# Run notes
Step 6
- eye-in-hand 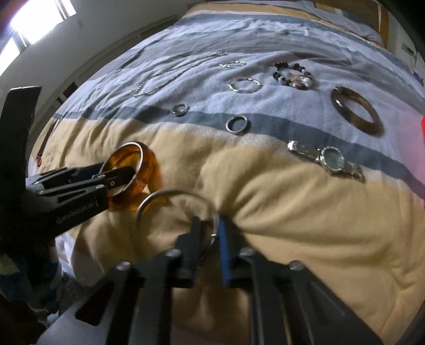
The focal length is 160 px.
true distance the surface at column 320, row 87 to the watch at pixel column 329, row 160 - 11.8 cm
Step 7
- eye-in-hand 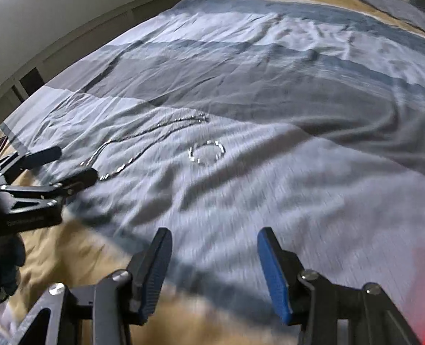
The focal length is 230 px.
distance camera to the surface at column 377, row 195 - 18.0 cm
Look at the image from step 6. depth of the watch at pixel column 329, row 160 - 10.5 cm
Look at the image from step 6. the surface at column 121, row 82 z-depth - 28.7 cm
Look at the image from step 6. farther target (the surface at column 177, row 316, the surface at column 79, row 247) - The surface at column 79, row 247
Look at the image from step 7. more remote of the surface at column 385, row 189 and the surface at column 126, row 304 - The surface at column 385, row 189
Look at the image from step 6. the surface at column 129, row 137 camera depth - 17.1 cm
